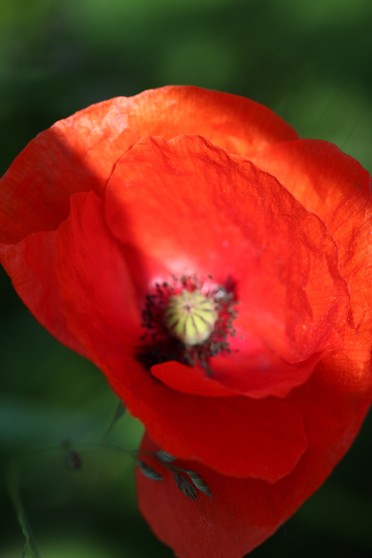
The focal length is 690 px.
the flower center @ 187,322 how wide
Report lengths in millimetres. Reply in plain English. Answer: Edge to edge, the flower center @ 187,322 spans 20 mm.
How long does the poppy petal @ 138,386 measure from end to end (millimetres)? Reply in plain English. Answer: The estimate for the length of the poppy petal @ 138,386 is 45 mm.
